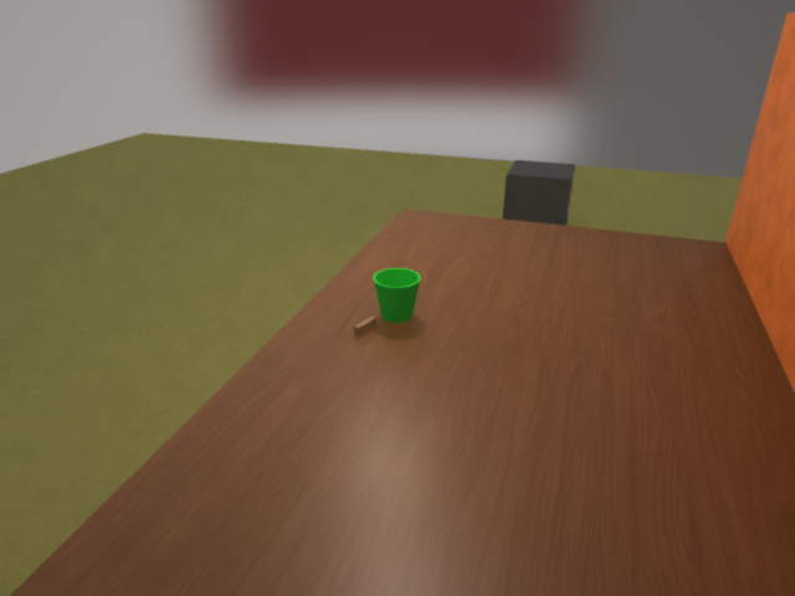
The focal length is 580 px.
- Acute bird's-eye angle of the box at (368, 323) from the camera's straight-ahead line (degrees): 39
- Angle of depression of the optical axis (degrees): 27
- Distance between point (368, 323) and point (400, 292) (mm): 82
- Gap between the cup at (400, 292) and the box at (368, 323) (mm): 22
